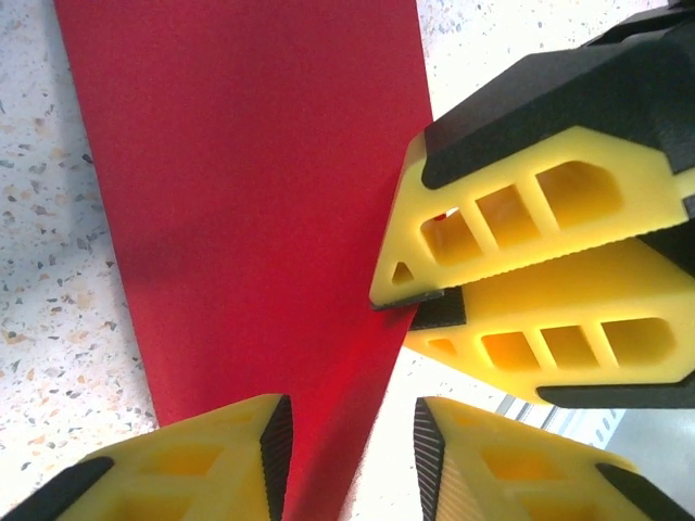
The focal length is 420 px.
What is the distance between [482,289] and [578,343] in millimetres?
22

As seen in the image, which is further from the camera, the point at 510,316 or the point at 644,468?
the point at 644,468

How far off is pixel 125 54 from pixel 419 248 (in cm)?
10.9

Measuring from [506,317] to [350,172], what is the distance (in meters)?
0.097

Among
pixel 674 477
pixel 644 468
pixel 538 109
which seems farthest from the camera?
pixel 674 477

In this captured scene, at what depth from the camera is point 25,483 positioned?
0.131 metres

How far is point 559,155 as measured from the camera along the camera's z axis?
0.063 m

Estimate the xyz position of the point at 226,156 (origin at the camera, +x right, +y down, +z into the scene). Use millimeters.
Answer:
(-41, -35, 142)

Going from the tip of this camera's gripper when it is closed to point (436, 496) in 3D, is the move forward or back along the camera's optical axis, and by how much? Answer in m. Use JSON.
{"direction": "back", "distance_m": 0.020}

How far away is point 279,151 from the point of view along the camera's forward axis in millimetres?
150

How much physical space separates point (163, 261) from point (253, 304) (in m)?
0.033

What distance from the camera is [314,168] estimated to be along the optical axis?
158mm

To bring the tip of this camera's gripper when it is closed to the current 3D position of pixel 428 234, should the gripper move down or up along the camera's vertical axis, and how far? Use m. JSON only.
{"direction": "up", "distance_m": 0.039}

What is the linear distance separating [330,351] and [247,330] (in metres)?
0.035

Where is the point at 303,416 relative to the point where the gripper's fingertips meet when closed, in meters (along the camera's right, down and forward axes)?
(-0.018, 0.025, 0.066)

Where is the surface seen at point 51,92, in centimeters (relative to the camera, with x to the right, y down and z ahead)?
(-8.5, -4.8, 12.0)

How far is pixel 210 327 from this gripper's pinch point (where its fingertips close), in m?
0.070

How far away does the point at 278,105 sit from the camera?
149mm

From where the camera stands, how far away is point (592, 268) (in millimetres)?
84

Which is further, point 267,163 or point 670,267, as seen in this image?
point 267,163

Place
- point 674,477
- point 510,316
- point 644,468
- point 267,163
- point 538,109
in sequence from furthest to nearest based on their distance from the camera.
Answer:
point 674,477 > point 644,468 > point 267,163 > point 510,316 > point 538,109

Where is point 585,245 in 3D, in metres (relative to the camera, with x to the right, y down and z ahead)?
(0.039, -0.002, 0.069)

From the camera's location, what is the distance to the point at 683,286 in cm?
6.9

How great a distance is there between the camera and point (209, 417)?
0.251ft

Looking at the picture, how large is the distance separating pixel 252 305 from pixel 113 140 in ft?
0.223

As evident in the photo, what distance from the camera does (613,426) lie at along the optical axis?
0.335 meters

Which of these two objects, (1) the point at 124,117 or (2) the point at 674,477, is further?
(2) the point at 674,477
